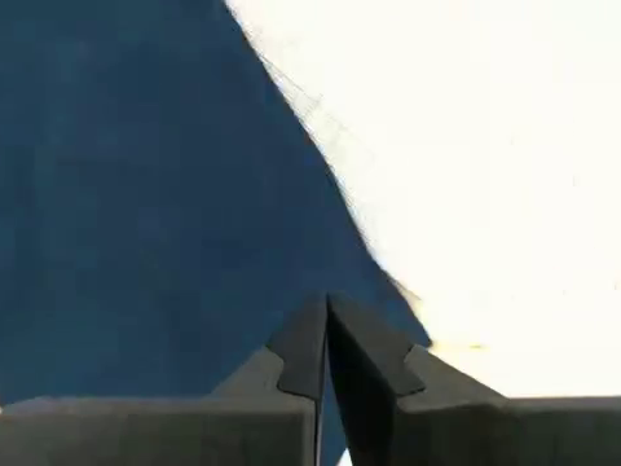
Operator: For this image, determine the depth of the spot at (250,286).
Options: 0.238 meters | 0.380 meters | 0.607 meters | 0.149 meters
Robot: 0.149 meters
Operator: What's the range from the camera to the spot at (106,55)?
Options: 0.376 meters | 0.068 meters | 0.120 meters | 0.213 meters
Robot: 0.120 meters
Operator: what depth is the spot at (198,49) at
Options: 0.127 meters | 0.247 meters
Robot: 0.127 meters
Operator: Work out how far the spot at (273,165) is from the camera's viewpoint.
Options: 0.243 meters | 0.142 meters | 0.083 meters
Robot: 0.142 meters
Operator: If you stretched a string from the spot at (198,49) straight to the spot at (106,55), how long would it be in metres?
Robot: 0.027 meters
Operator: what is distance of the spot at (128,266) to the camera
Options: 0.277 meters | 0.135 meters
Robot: 0.135 meters
